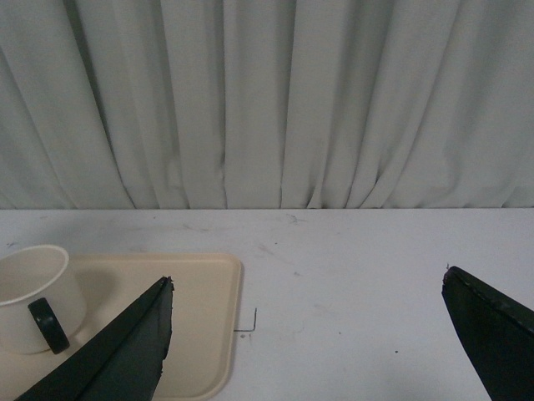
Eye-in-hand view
The lateral correction needed for the mug at pixel column 33, row 296 is to the left.
Only counting the approach direction, the plate at pixel column 196, row 317 is forward of the fingertip plane by 21 centimetres.
The approach depth from the fingertips to the mug at pixel column 33, row 296 is about 16 centimetres.
To be aimed dead at the mug at pixel column 33, row 296, I should move in my camera view down.
